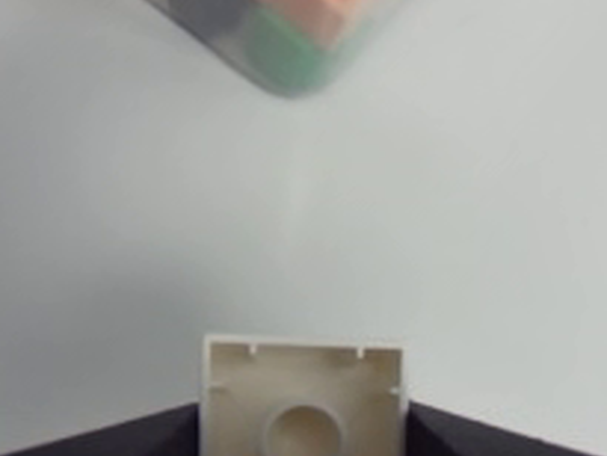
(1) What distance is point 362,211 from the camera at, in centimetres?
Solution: 20.8 cm
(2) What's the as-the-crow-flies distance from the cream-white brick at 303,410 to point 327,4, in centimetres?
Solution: 10.8 cm
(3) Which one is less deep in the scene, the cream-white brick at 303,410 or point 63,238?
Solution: the cream-white brick at 303,410
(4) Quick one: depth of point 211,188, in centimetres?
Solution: 20.6 cm
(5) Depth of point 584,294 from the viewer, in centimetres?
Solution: 20.5 cm
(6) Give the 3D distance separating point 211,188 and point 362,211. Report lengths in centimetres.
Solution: 4.7 cm
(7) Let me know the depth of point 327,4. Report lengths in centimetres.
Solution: 16.3 cm
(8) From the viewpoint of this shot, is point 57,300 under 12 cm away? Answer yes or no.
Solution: no
